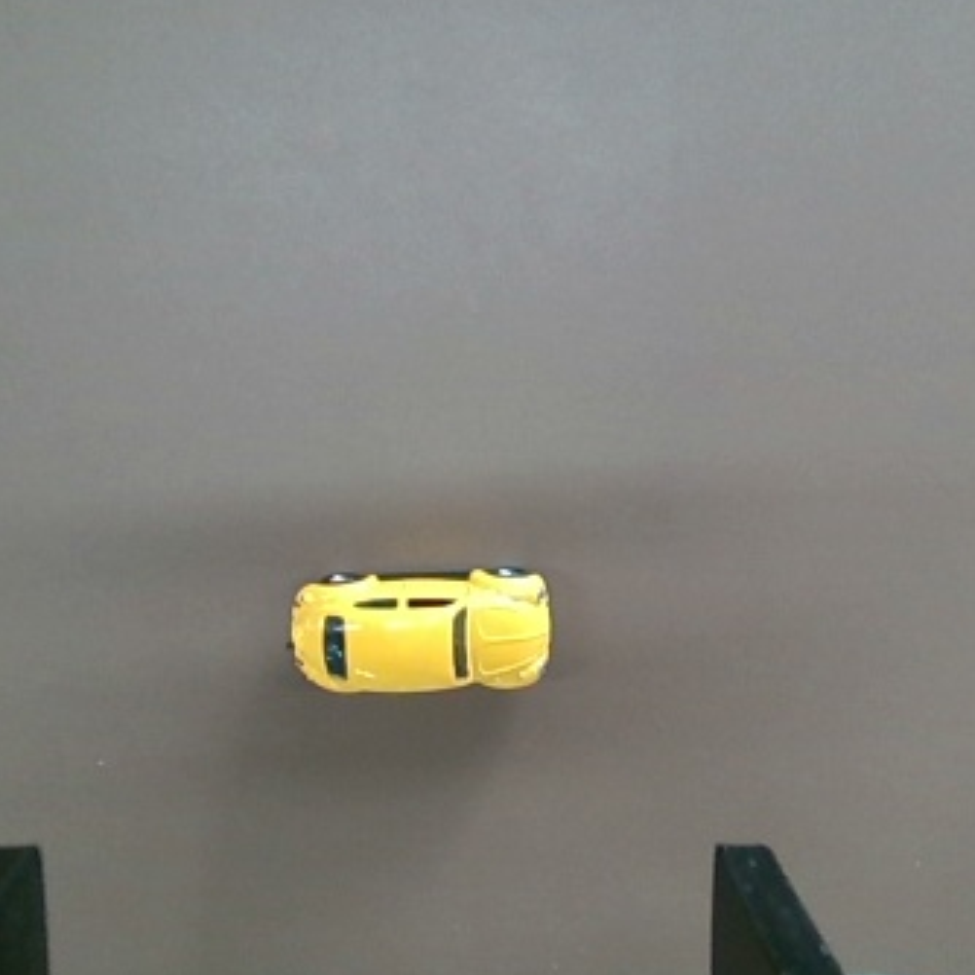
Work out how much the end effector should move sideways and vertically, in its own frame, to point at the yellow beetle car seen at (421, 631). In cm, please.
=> left: 0.2 / down: 3.5
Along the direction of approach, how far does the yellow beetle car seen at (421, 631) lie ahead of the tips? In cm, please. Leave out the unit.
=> 27.2
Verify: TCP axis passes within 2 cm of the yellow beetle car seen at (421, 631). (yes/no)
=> No.
